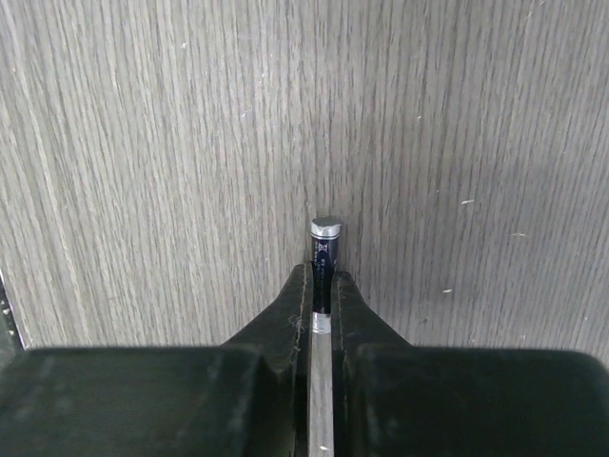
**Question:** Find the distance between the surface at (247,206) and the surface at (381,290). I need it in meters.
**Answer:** Around 0.057 meters

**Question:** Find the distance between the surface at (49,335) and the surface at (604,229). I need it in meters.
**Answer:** Around 0.216 meters

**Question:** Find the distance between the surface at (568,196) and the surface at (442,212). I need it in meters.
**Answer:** Around 0.042 meters

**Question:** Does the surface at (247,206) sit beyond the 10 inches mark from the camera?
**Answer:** No

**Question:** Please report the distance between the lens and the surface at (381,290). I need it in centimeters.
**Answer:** Around 15.1 centimeters

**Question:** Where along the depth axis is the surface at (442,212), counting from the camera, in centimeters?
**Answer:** Around 13.8 centimeters

